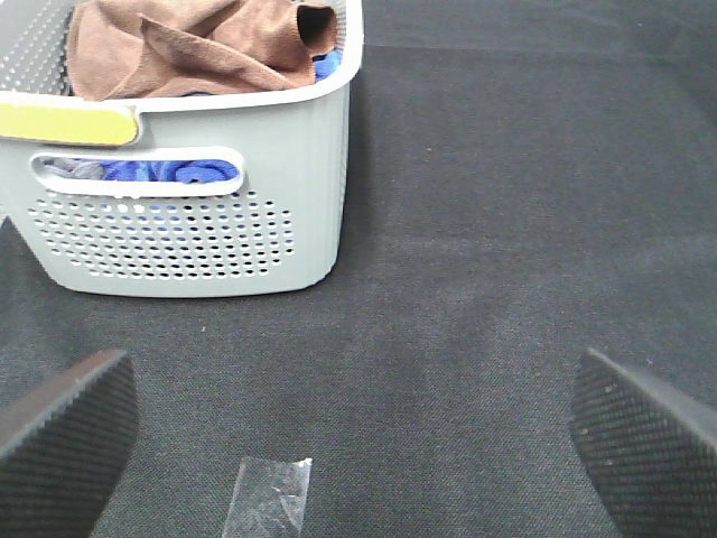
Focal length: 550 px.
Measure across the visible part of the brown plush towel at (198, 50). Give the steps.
Real size ~ 23.6 cm
Endpoints: (66, 50), (331, 50)
Apparent size = 331 - 66 = 265 px
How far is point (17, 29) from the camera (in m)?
0.419
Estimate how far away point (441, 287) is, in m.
0.449
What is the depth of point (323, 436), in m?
0.365
